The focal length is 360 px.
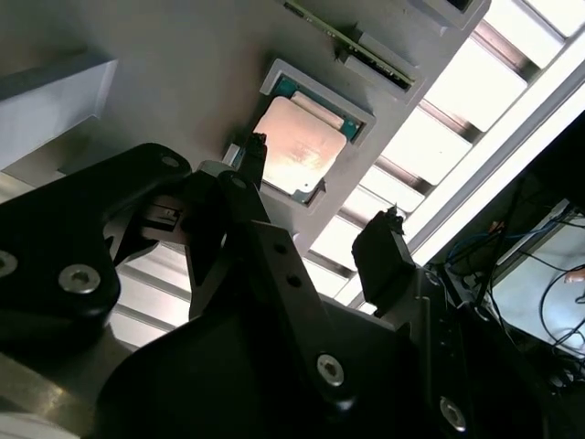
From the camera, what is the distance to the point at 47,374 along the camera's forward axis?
55mm

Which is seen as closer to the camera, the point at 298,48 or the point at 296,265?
the point at 296,265

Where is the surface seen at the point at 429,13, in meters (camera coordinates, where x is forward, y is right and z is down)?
(0.157, 0.061, -0.090)

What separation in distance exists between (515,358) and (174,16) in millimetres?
187

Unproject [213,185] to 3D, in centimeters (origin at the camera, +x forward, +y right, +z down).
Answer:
(11.2, -2.4, -1.0)

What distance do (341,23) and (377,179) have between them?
90mm

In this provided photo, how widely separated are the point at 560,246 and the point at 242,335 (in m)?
1.37

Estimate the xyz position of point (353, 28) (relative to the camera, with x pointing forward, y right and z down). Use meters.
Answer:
(0.168, 0.029, -0.088)

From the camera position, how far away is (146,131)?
0.20m

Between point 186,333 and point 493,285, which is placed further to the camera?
point 493,285

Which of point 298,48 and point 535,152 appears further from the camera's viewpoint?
point 535,152

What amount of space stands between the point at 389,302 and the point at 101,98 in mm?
170

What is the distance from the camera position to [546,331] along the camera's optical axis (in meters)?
1.35

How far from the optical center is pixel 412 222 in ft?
0.77

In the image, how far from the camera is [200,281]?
0.343 ft

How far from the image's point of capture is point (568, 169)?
93.4 cm

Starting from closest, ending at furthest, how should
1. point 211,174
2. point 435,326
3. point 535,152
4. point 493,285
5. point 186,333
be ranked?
1. point 186,333
2. point 435,326
3. point 211,174
4. point 535,152
5. point 493,285

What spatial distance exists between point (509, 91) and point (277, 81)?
12.4 centimetres

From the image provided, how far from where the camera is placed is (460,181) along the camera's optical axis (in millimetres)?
219

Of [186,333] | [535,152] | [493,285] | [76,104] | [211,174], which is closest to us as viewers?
[186,333]

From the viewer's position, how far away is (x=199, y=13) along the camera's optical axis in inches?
6.52

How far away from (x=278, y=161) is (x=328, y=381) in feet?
0.46

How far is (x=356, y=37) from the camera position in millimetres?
154
